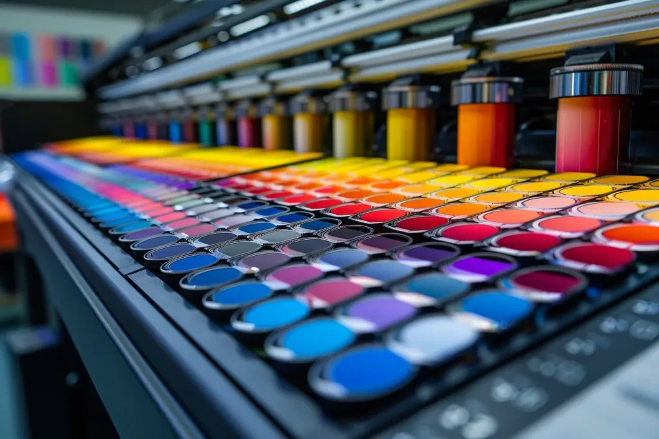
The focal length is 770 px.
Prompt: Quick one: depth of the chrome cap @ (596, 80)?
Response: 0.386 meters.

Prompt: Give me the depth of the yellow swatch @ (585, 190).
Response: 0.378 meters.

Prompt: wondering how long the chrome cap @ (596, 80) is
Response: 0.047 meters.

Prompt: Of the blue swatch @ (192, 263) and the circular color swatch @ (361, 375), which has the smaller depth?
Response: The circular color swatch.

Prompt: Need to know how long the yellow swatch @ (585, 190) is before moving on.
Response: 0.029 meters.

